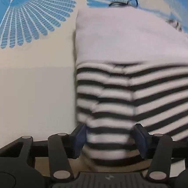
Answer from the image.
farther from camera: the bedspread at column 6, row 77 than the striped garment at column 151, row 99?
yes

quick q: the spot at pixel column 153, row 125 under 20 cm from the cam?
yes

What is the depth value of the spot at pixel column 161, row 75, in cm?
roughly 18.0 cm

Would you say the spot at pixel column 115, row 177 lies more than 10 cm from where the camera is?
no

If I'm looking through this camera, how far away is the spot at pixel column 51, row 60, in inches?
roughly 8.9 in

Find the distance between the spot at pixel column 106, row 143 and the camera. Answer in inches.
roughly 6.3 in

